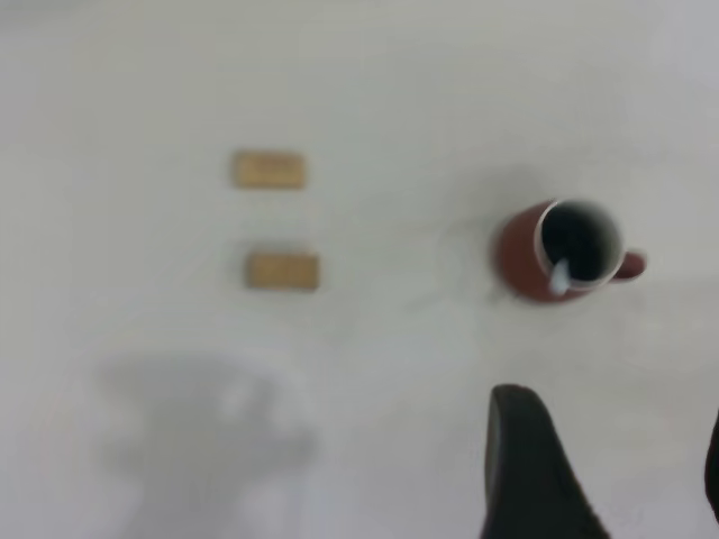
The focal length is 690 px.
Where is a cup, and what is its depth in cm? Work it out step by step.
Location: (578, 233)
Edges: (498, 270), (620, 230)
Size in pixels = √((620 - 498)² + (270 - 230)²) = 128 px
True size ≈ 11.3 cm
Depth = focal length · true size / size in pixels = 690 · 11.3 / 128 = 60.9 cm
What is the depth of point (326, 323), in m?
0.61
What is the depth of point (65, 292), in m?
0.58
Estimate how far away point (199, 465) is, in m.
0.58
